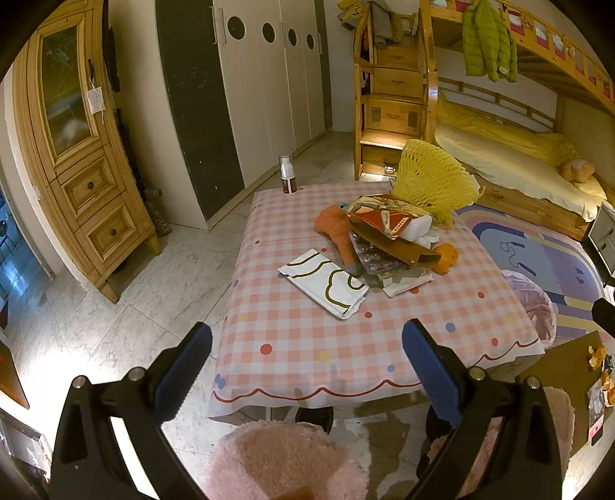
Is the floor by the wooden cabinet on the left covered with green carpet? No, the floor there is pale, marble-look tile.
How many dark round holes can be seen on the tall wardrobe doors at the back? Four holes
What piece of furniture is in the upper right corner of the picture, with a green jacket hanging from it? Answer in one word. Bed
Find the depth of the pink checked cloth at pixel (307, 330). In cm, please. Number only. 28.1
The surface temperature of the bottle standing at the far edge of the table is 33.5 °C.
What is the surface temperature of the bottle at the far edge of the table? 33.5 °C
